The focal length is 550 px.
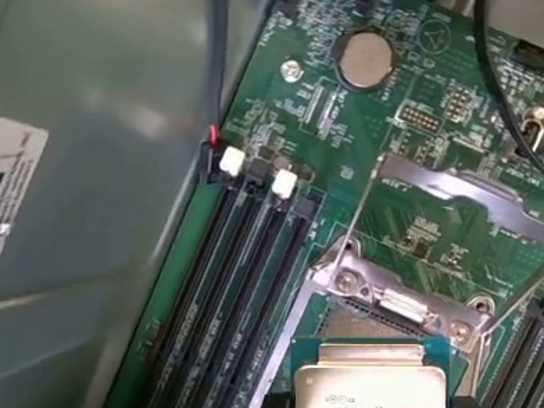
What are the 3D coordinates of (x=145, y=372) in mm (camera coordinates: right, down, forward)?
(-51, 69, 222)

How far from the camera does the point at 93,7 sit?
0.386 ft

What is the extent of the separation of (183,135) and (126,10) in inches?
2.70

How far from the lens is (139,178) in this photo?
175 millimetres

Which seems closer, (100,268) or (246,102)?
(100,268)

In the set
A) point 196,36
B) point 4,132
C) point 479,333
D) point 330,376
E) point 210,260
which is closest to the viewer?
point 4,132

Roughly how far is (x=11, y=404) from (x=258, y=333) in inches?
3.39

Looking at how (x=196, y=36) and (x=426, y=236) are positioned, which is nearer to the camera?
(x=196, y=36)

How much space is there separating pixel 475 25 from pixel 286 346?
133mm

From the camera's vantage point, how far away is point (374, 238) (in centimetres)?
20.9

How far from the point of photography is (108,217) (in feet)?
0.545

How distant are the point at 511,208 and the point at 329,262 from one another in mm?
76

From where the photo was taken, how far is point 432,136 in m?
0.207

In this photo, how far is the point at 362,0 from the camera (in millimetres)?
200

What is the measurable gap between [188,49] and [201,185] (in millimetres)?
63

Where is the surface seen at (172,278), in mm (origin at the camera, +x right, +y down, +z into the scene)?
(-39, 30, 221)

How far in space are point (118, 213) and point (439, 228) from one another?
11.5cm

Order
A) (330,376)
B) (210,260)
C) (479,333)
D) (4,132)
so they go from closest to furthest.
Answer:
(4,132), (330,376), (479,333), (210,260)

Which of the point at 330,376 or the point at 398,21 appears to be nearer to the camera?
the point at 330,376

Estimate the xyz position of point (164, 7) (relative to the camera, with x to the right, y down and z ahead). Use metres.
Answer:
(-0.027, -0.049, 0.146)

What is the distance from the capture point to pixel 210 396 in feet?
0.712

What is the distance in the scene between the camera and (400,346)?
14.5 centimetres

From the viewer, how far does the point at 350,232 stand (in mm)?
209
